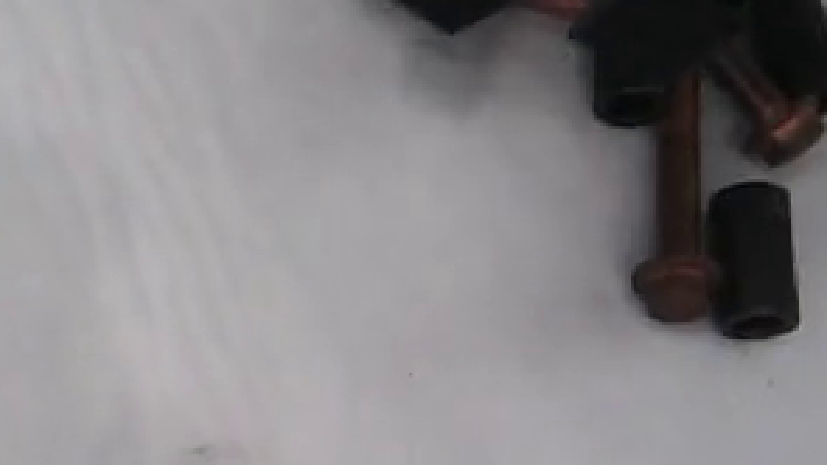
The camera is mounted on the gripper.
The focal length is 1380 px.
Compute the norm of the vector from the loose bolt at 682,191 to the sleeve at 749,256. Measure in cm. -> 2.3 centimeters
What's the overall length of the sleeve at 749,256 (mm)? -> 38 millimeters
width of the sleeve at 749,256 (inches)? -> 0.8 inches
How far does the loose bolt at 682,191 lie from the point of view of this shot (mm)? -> 340 millimeters
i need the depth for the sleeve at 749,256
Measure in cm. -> 32.9 centimeters
